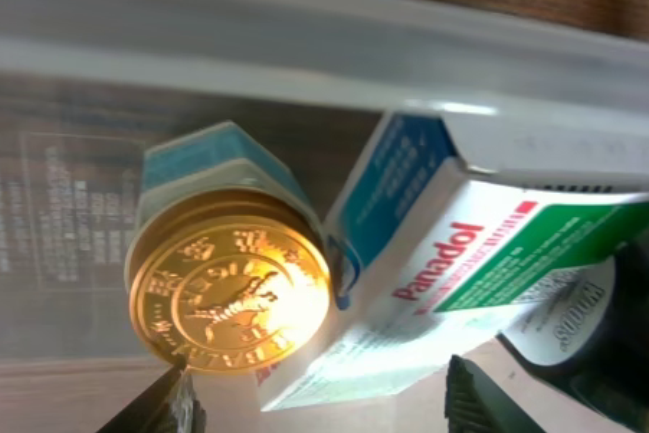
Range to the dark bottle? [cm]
9.1
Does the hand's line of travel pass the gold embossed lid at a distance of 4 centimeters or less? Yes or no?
Yes.
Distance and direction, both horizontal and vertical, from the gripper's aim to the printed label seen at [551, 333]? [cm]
5.6 to the right and 0.5 up
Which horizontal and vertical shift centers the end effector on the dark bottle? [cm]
6.7 to the right and 1.1 up
